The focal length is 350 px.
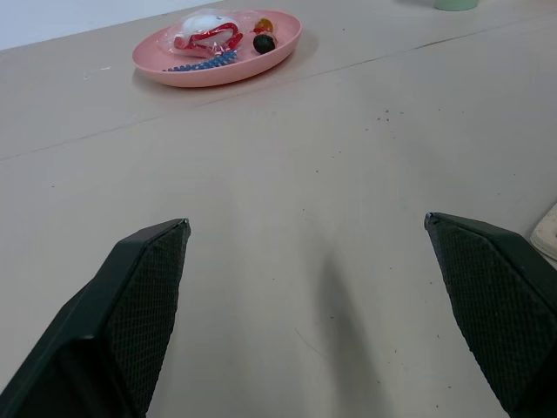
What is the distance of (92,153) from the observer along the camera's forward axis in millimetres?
288

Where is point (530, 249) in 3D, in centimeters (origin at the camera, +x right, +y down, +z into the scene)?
(5.1, 0.8, 7.0)

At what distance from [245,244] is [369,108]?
0.170 metres

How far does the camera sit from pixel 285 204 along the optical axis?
0.211 m

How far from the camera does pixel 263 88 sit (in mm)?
346

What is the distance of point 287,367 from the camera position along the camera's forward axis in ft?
0.457

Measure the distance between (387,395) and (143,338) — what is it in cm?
10.0

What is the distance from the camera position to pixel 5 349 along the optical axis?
6.14 inches

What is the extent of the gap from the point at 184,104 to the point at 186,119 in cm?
3.4

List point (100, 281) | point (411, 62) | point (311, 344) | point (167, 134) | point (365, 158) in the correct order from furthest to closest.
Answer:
1. point (411, 62)
2. point (167, 134)
3. point (365, 158)
4. point (311, 344)
5. point (100, 281)

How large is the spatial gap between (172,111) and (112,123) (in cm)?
5.9

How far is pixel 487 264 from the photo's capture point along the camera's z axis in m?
0.072

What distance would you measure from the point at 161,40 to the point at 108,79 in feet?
0.266

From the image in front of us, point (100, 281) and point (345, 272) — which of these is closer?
point (100, 281)

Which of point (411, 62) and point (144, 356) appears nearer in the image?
point (144, 356)

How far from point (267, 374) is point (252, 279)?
1.85 inches

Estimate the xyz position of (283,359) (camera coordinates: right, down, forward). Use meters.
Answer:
(0.001, 0.062, 0.142)

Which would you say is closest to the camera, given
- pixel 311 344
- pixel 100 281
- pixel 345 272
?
pixel 100 281

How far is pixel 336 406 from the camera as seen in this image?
12.7cm

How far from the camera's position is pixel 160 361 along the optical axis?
0.076 metres

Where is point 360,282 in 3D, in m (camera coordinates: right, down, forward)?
(0.039, 0.035, 0.164)

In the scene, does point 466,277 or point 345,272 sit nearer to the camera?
point 466,277

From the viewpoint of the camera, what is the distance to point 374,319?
15.0 cm
